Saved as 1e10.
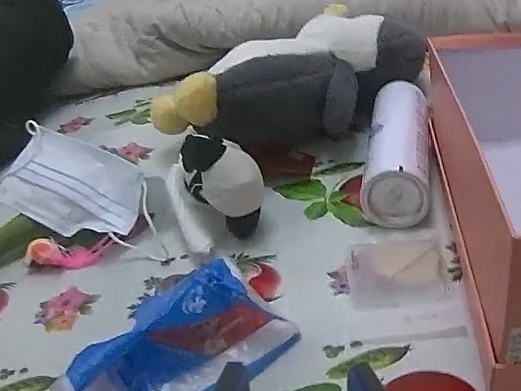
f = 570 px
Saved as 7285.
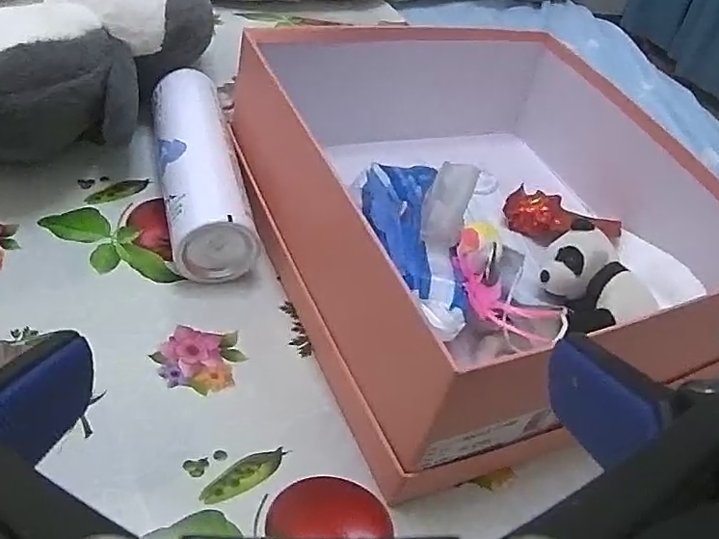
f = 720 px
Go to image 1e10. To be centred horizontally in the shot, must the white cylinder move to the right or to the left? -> left
